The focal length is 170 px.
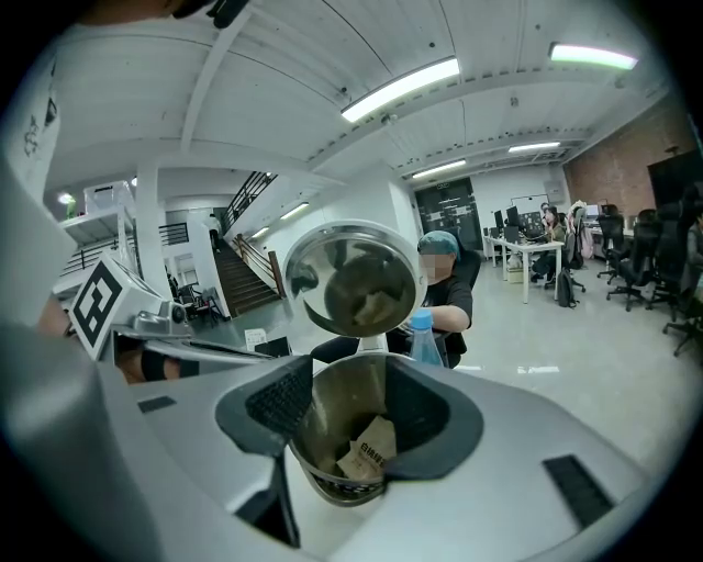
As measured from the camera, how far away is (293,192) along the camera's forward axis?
3.670 meters

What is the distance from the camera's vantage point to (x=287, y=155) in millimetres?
2268

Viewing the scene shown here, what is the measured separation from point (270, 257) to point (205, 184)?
14.729 feet

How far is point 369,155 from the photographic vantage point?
2806mm

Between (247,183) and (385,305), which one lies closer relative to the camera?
(385,305)

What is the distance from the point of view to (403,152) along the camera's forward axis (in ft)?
9.214

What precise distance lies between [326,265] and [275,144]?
2847mm

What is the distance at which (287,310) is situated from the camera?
10.281 feet

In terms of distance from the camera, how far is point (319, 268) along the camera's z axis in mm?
128

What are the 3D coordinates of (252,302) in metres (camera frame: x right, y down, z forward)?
(-2.395, 0.607, 3.704)

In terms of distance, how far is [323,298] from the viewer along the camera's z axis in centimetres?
14.5

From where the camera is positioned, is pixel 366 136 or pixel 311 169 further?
pixel 311 169

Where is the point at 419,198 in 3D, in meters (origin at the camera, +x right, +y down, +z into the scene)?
(2.090, -2.407, 4.511)

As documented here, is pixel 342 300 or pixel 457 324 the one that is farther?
pixel 457 324

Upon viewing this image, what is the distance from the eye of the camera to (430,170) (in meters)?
3.004

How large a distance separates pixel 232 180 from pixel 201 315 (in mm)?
5349

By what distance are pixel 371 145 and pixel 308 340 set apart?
136.13 inches
